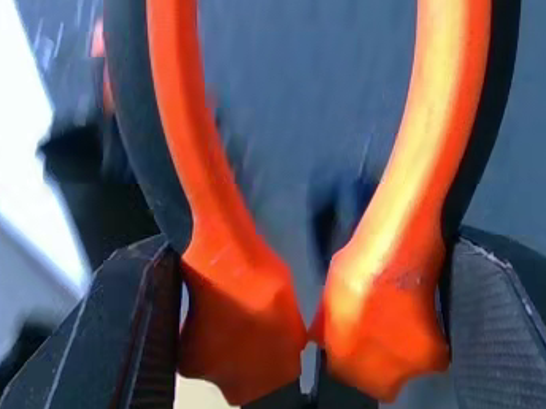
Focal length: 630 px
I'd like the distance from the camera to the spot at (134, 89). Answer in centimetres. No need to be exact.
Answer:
8 cm.
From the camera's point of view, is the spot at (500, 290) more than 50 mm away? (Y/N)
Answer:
Y.
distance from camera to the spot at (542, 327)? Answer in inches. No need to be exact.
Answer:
3 in.
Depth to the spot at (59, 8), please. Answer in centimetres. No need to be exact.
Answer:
56 cm.
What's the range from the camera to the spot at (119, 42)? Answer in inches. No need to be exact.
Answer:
3 in.
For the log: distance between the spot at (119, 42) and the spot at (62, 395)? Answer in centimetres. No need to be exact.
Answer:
4 cm.
